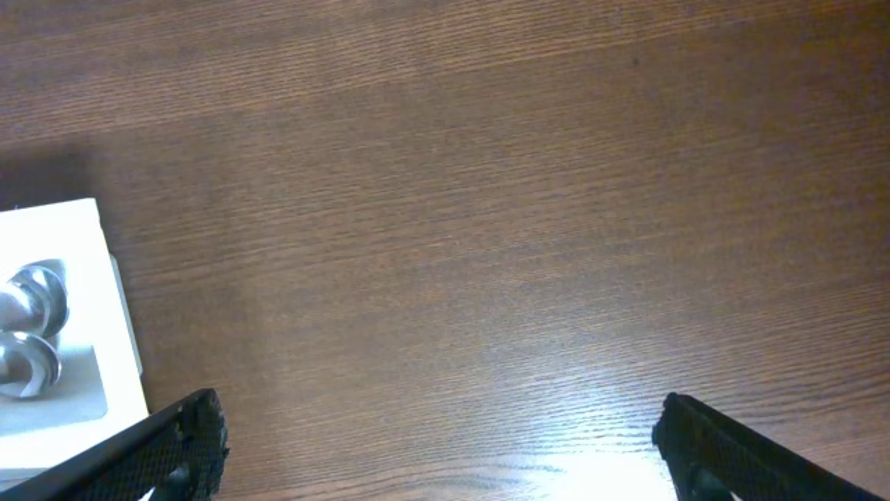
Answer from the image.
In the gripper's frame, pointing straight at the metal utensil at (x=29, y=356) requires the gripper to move down.
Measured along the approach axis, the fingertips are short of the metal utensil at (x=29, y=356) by 12.7 centimetres.
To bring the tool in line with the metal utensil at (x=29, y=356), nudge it left.
